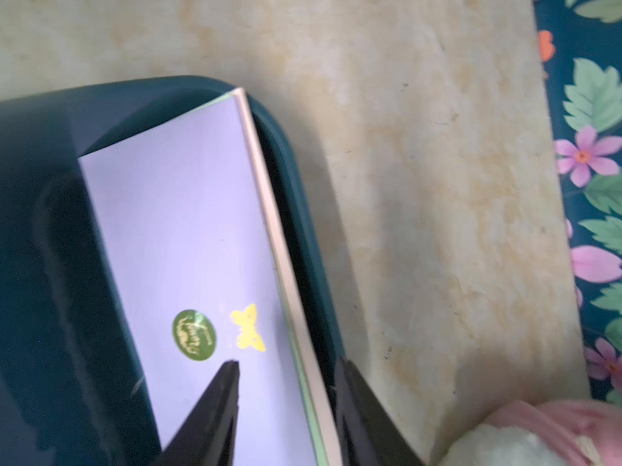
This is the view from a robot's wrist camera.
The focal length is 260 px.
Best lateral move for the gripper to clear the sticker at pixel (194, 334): right.
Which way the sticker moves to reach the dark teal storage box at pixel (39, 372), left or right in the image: left.
